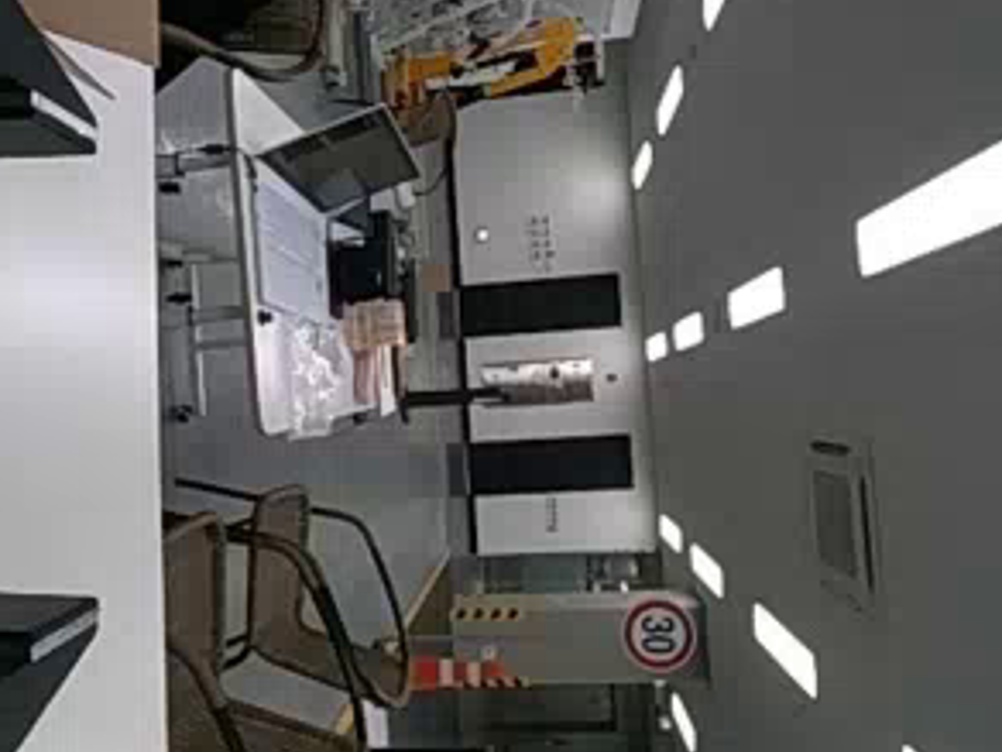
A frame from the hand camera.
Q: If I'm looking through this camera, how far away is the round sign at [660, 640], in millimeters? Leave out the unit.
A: 4609
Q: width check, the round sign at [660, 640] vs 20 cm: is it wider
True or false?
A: True.
